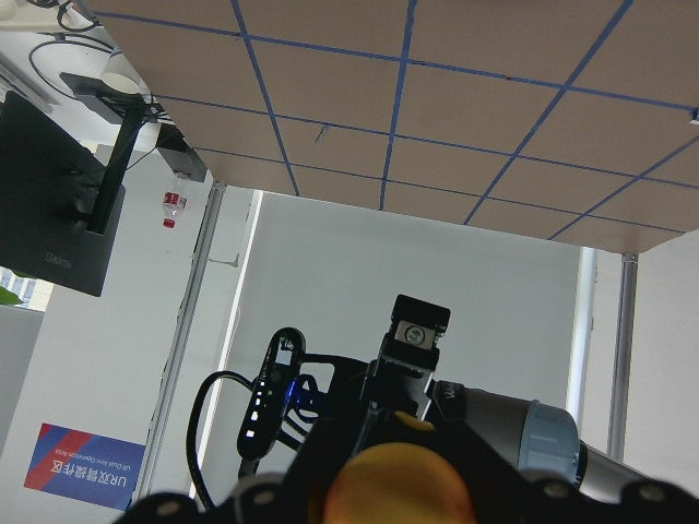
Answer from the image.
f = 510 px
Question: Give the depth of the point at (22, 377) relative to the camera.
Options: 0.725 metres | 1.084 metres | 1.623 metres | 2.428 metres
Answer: 2.428 metres

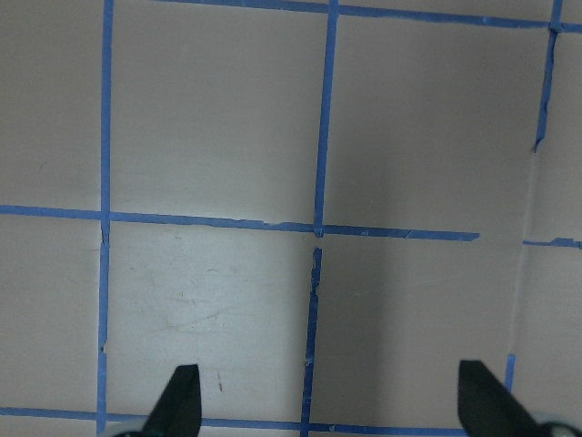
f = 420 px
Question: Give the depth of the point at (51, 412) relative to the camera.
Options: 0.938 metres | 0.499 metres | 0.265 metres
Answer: 0.499 metres

